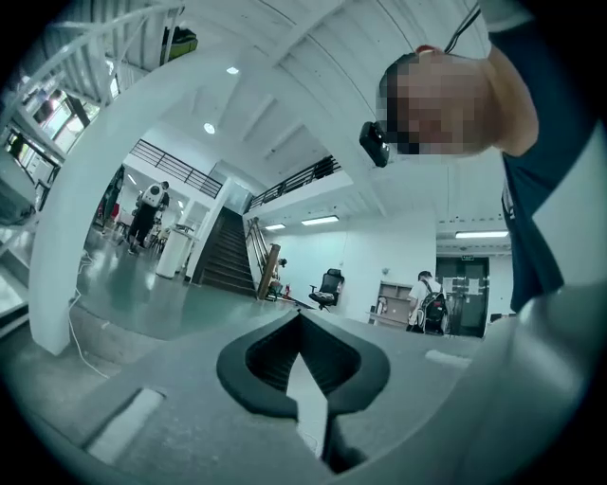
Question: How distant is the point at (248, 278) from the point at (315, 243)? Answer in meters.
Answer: approx. 2.137 meters

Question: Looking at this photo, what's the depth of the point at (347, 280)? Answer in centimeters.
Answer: approx. 311.8 centimeters

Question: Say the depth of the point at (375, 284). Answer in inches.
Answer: approx. 104.5 inches

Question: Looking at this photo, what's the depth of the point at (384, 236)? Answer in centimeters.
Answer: approx. 291.1 centimeters

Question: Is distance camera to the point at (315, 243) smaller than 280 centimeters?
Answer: no

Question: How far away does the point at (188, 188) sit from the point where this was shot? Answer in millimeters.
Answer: approx. 5097 millimeters

